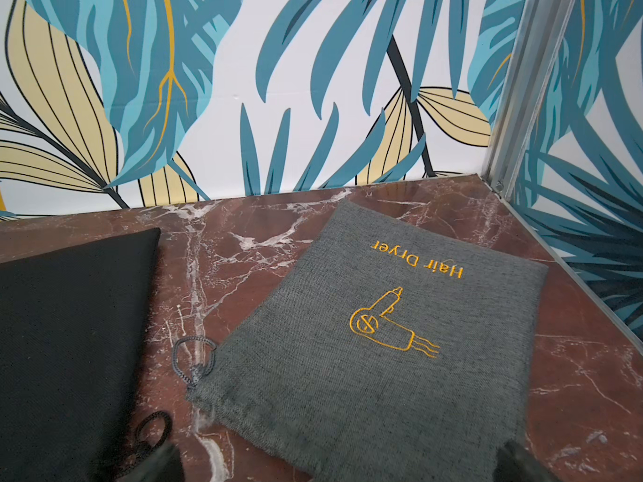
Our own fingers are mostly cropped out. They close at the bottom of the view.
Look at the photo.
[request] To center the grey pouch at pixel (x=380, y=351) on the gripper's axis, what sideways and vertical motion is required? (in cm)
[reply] You'd move 3.2 cm to the right and 6.5 cm down.
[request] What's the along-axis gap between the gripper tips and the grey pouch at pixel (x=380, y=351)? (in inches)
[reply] Something like 5.0 in.
